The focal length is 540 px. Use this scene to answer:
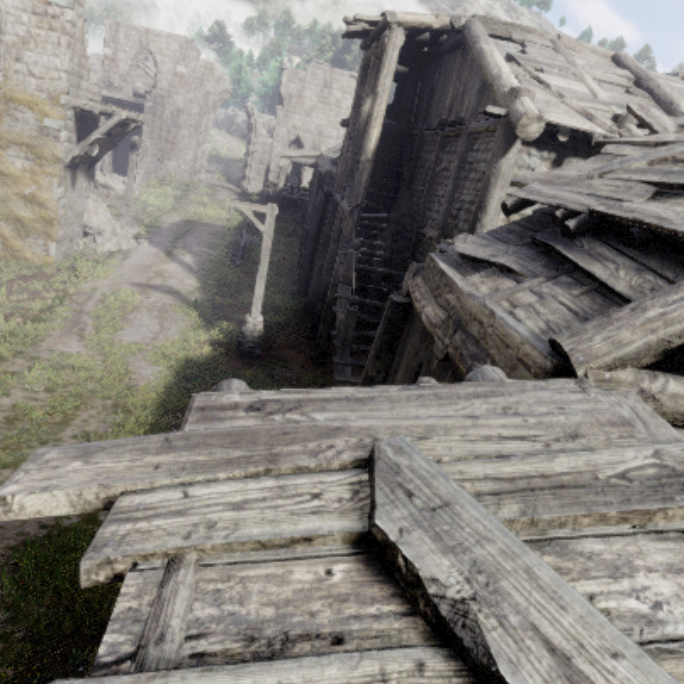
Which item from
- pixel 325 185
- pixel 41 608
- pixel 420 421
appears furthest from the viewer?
pixel 325 185

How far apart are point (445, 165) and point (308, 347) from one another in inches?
306

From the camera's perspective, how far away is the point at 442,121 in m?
14.1

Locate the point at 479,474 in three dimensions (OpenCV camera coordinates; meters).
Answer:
(0.66, 0.62, 2.60)

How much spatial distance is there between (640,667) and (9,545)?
30.6 feet

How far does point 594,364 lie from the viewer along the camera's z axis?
3884 mm

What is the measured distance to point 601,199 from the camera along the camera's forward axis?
620 cm

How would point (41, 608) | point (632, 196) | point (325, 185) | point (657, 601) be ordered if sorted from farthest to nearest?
point (325, 185)
point (41, 608)
point (632, 196)
point (657, 601)

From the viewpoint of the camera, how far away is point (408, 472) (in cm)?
257

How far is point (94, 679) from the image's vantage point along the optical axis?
1.67 meters

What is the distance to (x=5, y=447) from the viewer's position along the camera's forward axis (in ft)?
35.9

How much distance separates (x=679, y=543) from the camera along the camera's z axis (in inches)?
88.5

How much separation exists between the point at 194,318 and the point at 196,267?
629 centimetres

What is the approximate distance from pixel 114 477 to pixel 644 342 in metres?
3.55

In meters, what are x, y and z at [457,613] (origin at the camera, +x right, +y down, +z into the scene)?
(0.38, 0.88, 1.82)

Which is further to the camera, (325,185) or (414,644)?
(325,185)

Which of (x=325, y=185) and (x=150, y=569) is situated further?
(x=325, y=185)

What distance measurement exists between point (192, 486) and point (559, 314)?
3633 mm

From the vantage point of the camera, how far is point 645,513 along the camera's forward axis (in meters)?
2.34

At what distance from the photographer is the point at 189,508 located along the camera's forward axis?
2.47m

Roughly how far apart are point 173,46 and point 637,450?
4639 cm

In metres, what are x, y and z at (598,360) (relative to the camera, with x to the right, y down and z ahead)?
(1.88, 0.13, 3.88)

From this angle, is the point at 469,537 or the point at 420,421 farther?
the point at 420,421
